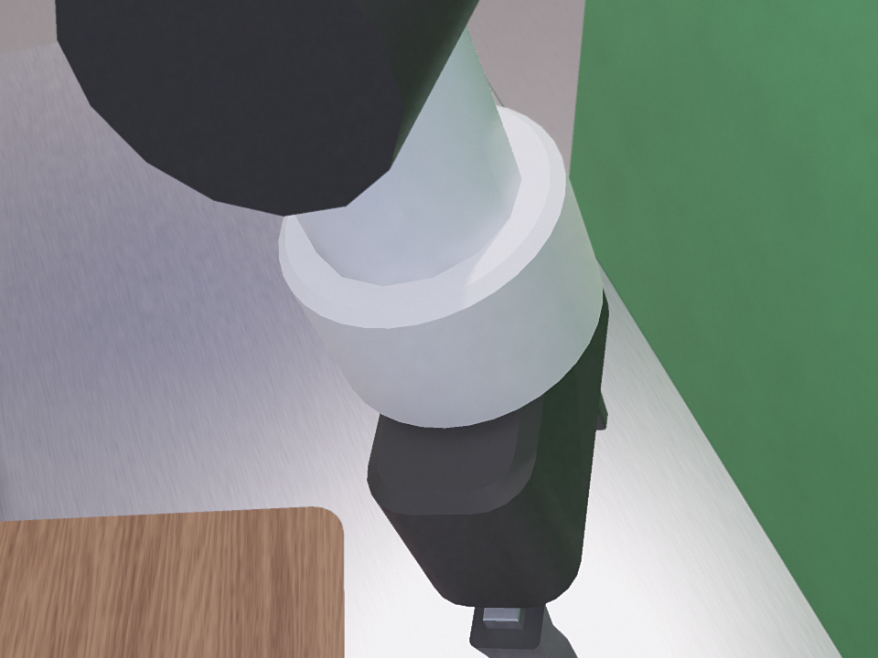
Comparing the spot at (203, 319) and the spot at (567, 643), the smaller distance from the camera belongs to the spot at (567, 643).
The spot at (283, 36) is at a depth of 0.224 m.
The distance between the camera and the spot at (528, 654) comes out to 0.359 m.
